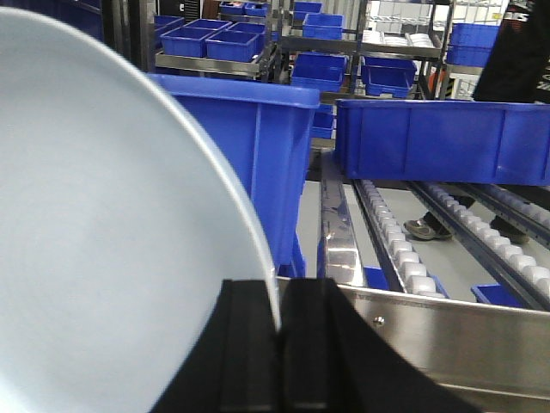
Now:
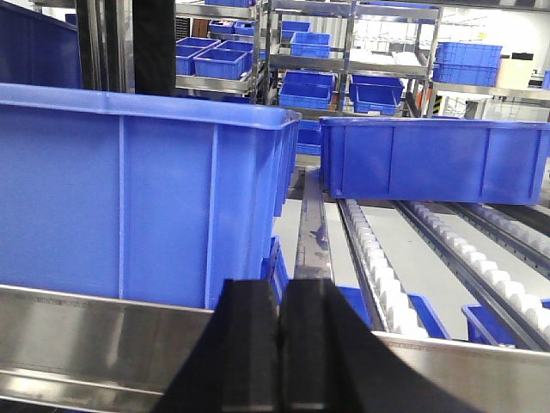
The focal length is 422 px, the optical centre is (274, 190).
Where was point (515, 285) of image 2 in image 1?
[527, 258]
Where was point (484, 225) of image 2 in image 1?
[497, 206]
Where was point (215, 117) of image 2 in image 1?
[258, 97]
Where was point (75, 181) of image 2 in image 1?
hidden
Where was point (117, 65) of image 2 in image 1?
[139, 48]
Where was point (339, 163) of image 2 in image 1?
[355, 145]
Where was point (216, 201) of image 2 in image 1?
[257, 175]
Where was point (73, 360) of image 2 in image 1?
hidden
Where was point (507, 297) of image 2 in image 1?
[519, 269]
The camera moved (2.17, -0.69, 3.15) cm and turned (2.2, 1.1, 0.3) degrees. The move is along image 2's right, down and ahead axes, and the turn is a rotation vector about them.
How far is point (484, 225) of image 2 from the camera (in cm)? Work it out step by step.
In image 1: (497, 206)
Lens distortion: small
Corrected for the turn = (497, 206) rotated by (-2.2, -1.1, -0.3) degrees = (487, 221)
Parallax in y = 221 - 225 = -4 px, too small to triangulate
Depth ≈ 86.8 cm
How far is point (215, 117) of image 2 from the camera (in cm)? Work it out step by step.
In image 1: (258, 97)
Lens distortion: small
Corrected for the turn = (258, 97) rotated by (-2.2, -1.1, -0.3) degrees = (250, 114)
Parallax in x = 250 - 215 = 35 px
Pixels from centre = 250 - 274 = -24 px
Depth = (focal length * move right - pixels from centre * move ahead) / parallax = (422 * 2.17 - (-24) * 3.15) / 35 = (915.74 - (-75.6)) / 35 = 991.34 / 35 = 28.3 cm
